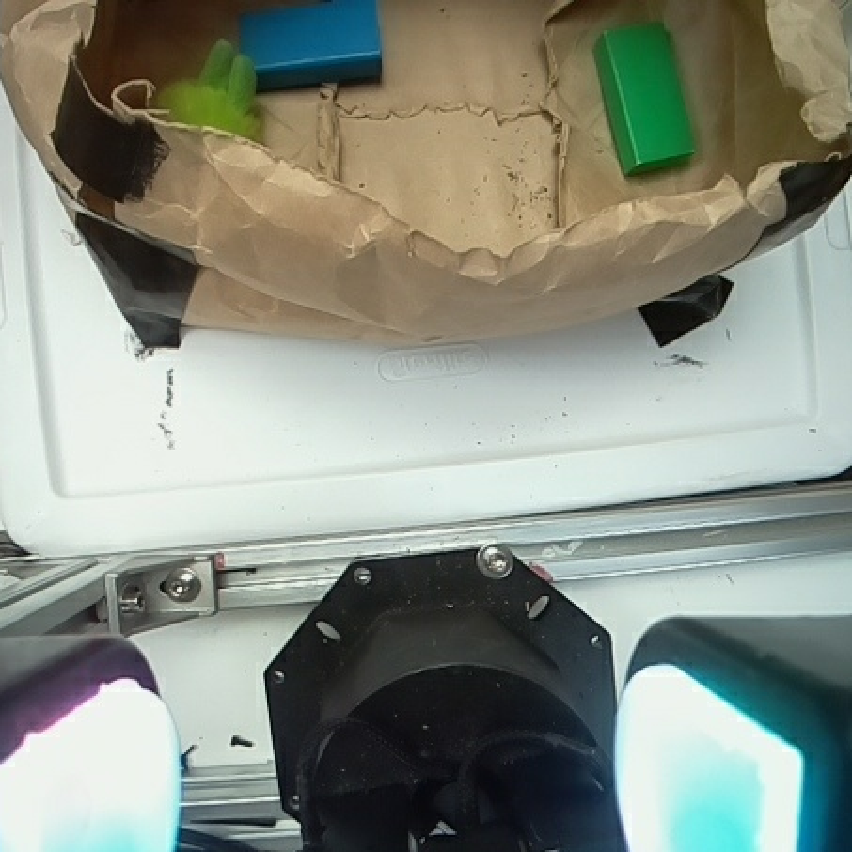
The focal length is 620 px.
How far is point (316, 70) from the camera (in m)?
0.277
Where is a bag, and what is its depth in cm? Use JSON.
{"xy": [426, 266], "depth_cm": 16.5}
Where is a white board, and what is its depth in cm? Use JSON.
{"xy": [426, 426], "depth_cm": 29.1}
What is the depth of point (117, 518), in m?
0.290
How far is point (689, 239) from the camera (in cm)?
17.3
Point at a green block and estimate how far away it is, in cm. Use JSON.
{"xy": [646, 98], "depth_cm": 26.8}
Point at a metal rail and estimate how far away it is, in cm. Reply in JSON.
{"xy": [557, 557], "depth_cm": 28.8}
